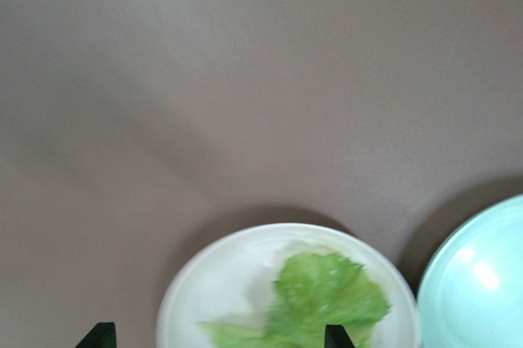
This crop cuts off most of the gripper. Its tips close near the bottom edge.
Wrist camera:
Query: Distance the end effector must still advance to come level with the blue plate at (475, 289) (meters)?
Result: Around 0.142 m to go.
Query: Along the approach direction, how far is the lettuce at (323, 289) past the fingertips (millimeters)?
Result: Roughly 141 mm ahead of the tips.
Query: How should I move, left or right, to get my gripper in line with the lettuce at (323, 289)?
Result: Right.
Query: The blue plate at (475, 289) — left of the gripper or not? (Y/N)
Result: N
